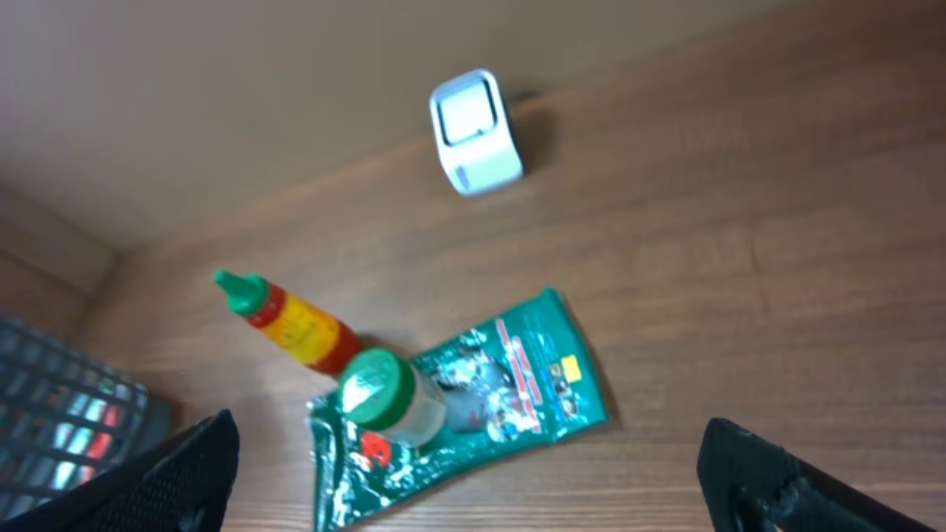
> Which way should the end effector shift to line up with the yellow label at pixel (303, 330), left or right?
left
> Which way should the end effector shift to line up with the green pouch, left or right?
right
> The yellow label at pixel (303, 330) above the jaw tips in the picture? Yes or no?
yes
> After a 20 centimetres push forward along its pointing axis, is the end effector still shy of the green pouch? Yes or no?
yes
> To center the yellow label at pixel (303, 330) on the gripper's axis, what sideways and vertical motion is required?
left 16.5 centimetres; down 18.4 centimetres
